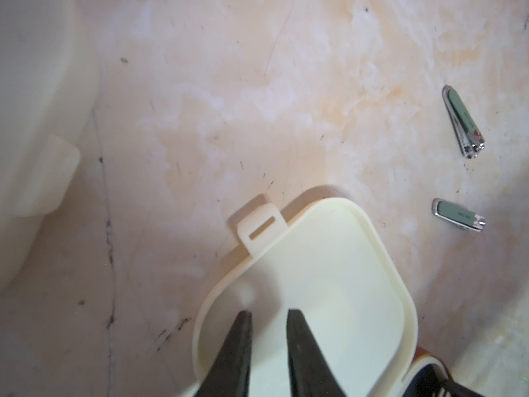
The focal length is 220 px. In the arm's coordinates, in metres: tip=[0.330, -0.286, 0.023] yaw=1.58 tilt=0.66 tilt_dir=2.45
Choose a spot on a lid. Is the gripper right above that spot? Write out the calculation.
Lid: pixel (325, 275)
Spot straight below the gripper: (261, 316)
Offset right in the picture ≈ 0.034 m
Offset up in the picture ≈ 0.013 m
Picture right, in the arm's axes = (cos(yaw), sin(yaw)) = (cos(1.58), sin(1.58)) = (-0.009, 1.000)
Picture up, in the arm's axes = (-sin(yaw), cos(yaw)) = (-1.000, -0.009)
Move = offset right × picture right + offset up × picture up = 0.034 × (-0.009, 1.000) + 0.013 × (-1.000, -0.009) = (-0.013, 0.034) m
Target = tip + move = (0.330, -0.286) + (-0.013, 0.034) = (0.317, -0.252) m
Length of the move = √((-0.013)² + 0.034²) = 0.036 m
Lined up (within 0.02 m)? 0.036 ≥ 0.02, so no
